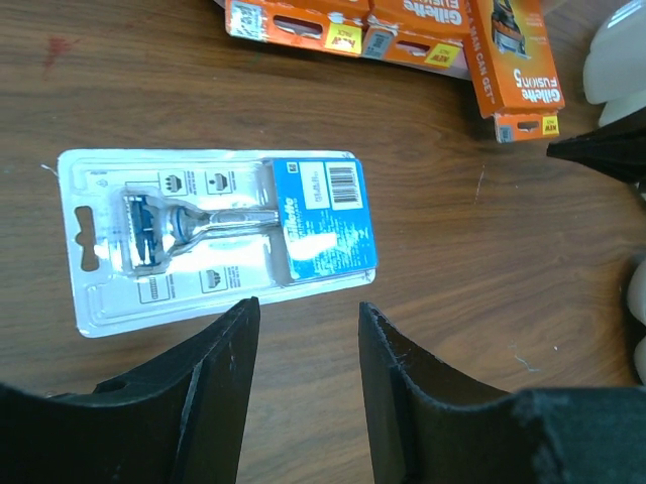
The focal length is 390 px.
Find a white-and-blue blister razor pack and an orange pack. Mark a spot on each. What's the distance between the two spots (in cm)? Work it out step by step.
White-and-blue blister razor pack: at (178, 234), depth ≈ 22.4 cm
Orange pack: at (326, 25), depth ≈ 26.5 cm
Offset across the image ≈ 16.6 cm
Depth offset = 26.5 - 22.4 = 4.1 cm
Total distance = √(offset across the image² + depth offset²) = √(16.6² + 4.1²) = 17.1 cm
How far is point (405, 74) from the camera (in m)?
0.355
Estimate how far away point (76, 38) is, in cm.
22.6
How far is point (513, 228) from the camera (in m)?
0.405
